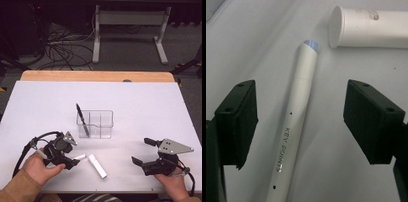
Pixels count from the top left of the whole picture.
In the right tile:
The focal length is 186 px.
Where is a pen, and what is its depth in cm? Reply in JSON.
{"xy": [295, 112], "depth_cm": 12.3}
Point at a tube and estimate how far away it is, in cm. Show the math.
Position in the image: (399, 29)
Edges: (396, 47), (397, 11)
Apparent span = sqrt((397 - 396)^2 + (47 - 11)^2) = 36 px
Physical span ≈ 2.4 cm
Depth = focal length * physical span / apparent span = 186 * 2.4 / 36 = 12.4 cm
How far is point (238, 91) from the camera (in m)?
0.088
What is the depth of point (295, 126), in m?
0.122
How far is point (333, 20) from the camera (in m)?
0.127
